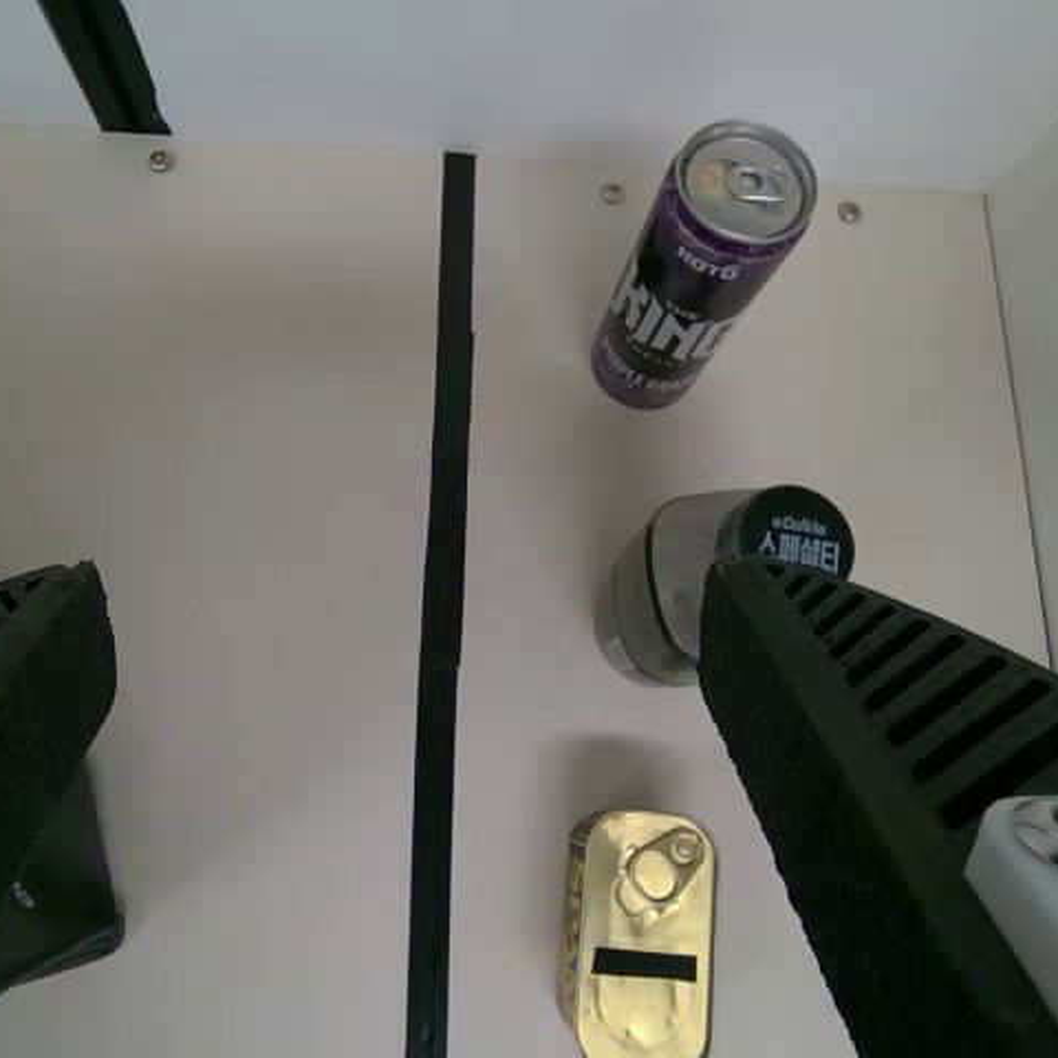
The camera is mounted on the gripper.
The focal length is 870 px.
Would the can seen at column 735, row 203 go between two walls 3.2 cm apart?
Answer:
Nope.
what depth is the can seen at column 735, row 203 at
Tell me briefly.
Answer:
The can seen at column 735, row 203 is at a depth of 32.1 cm.
